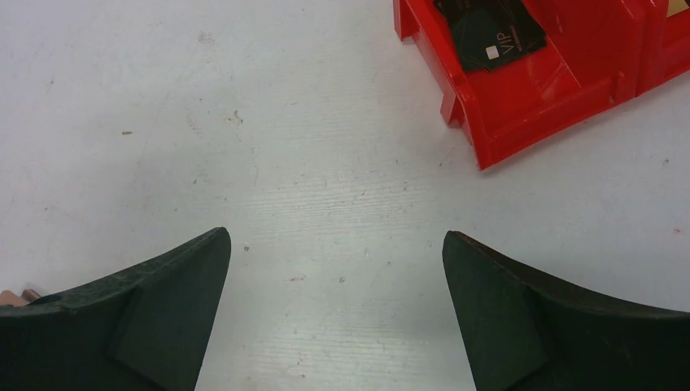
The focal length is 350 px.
Estimate depth: the red tray near x=511, y=105. Give it in centimeters.
Answer:
29.3 cm.
left shift needed to align gripper with the red tray near x=511, y=105?
Answer:
No.
